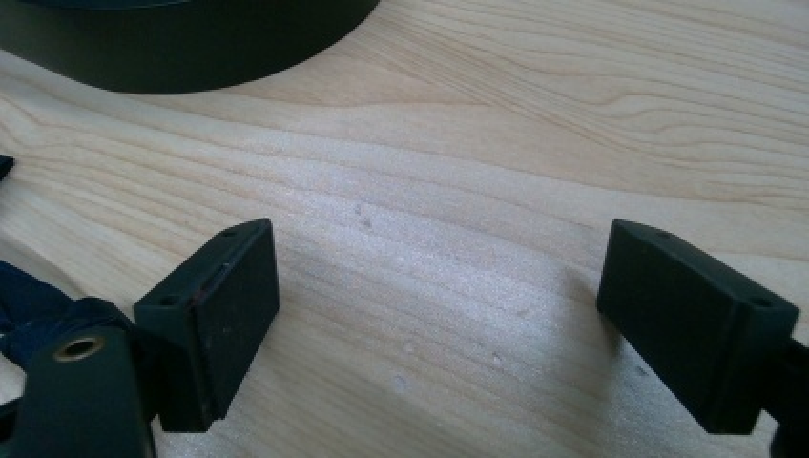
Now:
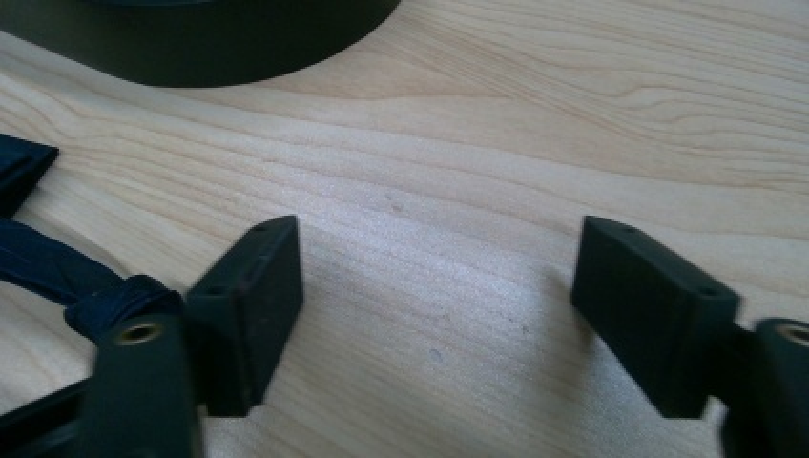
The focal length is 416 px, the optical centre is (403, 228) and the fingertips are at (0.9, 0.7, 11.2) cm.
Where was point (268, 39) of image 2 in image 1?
[234, 43]
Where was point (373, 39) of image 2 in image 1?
[348, 42]
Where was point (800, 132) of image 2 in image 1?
[790, 143]
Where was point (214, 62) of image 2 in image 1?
[179, 67]
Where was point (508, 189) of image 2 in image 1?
[484, 204]
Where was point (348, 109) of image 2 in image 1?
[319, 117]
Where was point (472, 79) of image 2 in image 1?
[450, 85]
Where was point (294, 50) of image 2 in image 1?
[264, 55]
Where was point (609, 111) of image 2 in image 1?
[592, 120]
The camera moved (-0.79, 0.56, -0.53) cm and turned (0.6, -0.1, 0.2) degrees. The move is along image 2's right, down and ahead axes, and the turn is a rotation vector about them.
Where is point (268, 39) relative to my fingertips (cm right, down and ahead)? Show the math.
Match in image 1: (234, 43)
Lens distortion: small
With the camera's turn undone = (234, 43) rotated by (-0.6, 0.1, -0.2) degrees = (235, 49)
Shift in x = 235 - 268 = -33 px
Pixels from centre = 235 - 403 = -168 px
Depth = (focal length * move right - pixels from centre * move ahead) / shift = (416 * (-0.79) - (-168) * (-0.53)) / (-33) = (-328.64 - 89.04) / (-33) = -417.68 / (-33) = 12.7 cm
Right of the camera = (x - centre x) * depth / focal length = (268 - 403) * 12.7 / 416 = -4.1 cm
Down from the camera = (y - centre y) * depth / focal length = (39 - 228) * 12.7 / 416 = -5.8 cm
From the fingertips = (right, down, depth) - fingertips = (-4.1, -5.8, 12.7) - (0.9, 0.7, 11.2) = (-5.0, -6.5, 1.5) cm
Would the fingertips close on that exact spot? no
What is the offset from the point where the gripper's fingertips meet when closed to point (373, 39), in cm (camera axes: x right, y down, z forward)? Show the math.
Match in image 1: (348, 42)
Lens distortion: small
With the camera's turn undone = (348, 42) rotated by (-0.6, 0.1, -0.2) degrees = (348, 47)
Shift in x = 348 - 373 = -25 px
Pixels from centre = 348 - 403 = -55 px
Depth = (focal length * move right - pixels from centre * move ahead) / shift = (416 * (-0.79) - (-55) * (-0.53)) / (-25) = (-328.64 - 29.15) / (-25) = -357.79 / (-25) = 14.3 cm
Right of the camera = (x - centre x) * depth / focal length = (373 - 403) * 14.3 / 416 = -1.0 cm
Down from the camera = (y - centre y) * depth / focal length = (39 - 228) * 14.3 / 416 = -6.5 cm
From the fingertips = (right, down, depth) - fingertips = (-1.0, -6.5, 14.3) - (0.9, 0.7, 11.2) = (-1.9, -7.2, 3.1) cm
Would the fingertips close on that exact spot? no
